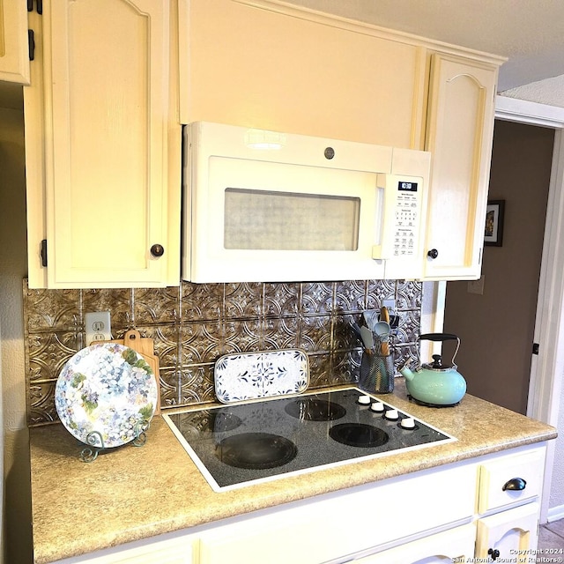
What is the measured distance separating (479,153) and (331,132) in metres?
0.59

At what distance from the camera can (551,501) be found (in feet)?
8.67

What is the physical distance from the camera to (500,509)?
1.54 meters

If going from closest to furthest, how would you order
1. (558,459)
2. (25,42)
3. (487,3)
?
(25,42) < (487,3) < (558,459)

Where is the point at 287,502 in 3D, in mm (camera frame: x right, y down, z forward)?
(14, 526, 1173)

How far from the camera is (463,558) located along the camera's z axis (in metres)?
1.47

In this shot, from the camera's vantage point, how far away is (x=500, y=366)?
3072 mm

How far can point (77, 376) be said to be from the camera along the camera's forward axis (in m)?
1.35

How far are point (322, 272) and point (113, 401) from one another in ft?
2.28

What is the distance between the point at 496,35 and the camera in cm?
154

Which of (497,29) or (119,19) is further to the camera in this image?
(497,29)

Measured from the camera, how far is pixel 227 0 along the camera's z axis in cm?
130

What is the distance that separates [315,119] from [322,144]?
0.41ft

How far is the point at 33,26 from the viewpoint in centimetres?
114

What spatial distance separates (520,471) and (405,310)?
28.4 inches

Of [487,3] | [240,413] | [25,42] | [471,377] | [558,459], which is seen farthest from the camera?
[471,377]

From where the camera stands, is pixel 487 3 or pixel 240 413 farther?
pixel 240 413

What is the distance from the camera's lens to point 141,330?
1577 mm

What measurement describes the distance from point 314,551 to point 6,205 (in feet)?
4.25

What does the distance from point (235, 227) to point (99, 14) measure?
1.99 feet

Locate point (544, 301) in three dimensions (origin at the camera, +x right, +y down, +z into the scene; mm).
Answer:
(1361, 103, 2553)

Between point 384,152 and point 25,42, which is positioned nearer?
point 25,42

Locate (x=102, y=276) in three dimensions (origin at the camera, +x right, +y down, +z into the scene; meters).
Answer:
(-0.46, -0.01, 1.25)
